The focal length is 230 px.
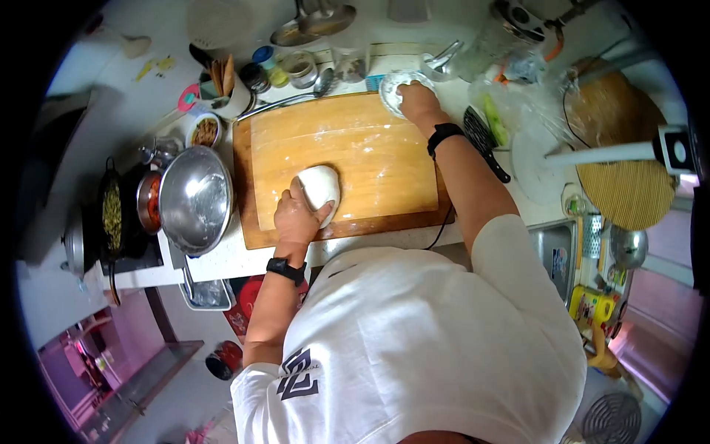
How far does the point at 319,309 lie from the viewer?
0.894 feet

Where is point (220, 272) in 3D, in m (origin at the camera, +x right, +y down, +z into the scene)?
(-0.451, 0.108, 0.618)

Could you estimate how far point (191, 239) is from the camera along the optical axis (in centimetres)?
54.8

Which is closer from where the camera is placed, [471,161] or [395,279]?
[395,279]

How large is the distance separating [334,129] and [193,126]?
0.45 m

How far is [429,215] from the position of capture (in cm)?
56.0

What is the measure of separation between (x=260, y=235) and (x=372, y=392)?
514mm

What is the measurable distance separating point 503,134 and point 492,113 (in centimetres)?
7.4

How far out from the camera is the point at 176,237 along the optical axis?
1.631 ft

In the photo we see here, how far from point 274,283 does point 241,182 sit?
1.090ft

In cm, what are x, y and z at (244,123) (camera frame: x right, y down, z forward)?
(-32.4, -31.5, 50.9)

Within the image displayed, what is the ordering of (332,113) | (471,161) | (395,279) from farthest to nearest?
(332,113), (471,161), (395,279)

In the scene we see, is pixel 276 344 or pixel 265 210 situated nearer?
pixel 276 344

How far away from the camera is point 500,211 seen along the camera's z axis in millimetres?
278

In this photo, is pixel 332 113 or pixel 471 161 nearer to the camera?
pixel 471 161

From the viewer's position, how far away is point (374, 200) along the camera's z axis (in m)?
0.54

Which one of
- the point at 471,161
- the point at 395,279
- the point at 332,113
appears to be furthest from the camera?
the point at 332,113

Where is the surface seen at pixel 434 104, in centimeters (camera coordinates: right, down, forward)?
(14.1, -26.0, 37.4)

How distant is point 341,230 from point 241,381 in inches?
16.41

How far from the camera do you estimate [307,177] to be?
0.47 m

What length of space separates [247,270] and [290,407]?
531 millimetres

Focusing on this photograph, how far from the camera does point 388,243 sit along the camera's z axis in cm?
60.3

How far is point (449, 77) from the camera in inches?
20.29
